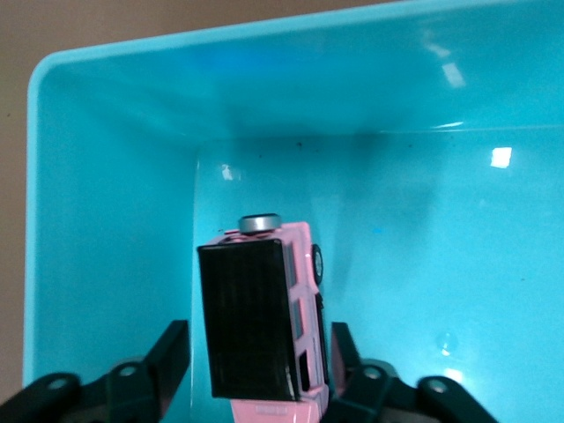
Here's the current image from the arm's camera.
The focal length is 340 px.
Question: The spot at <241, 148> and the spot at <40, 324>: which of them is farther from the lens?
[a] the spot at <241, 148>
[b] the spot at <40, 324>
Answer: a

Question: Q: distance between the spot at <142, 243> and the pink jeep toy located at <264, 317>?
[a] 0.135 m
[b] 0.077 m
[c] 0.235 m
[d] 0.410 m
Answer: b

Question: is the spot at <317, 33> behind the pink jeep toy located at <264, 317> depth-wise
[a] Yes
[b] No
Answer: b

